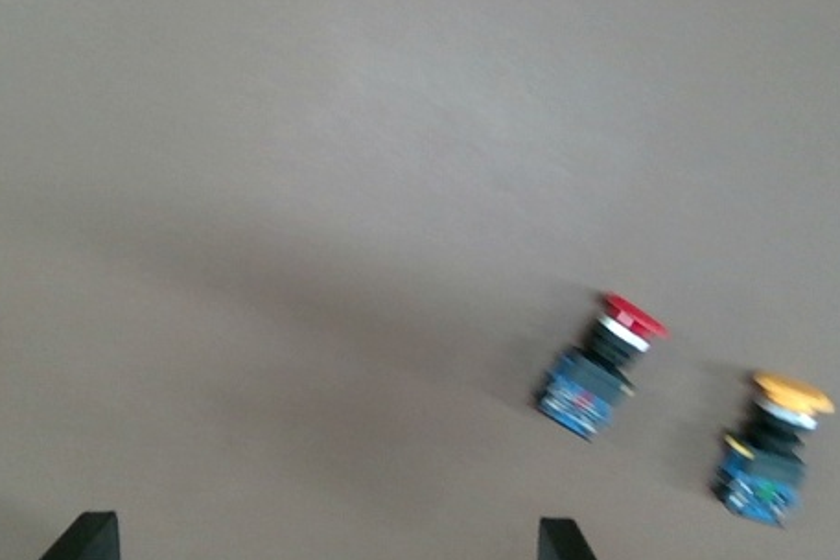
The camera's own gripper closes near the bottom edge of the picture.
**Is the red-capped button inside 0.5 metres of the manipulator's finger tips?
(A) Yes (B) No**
A

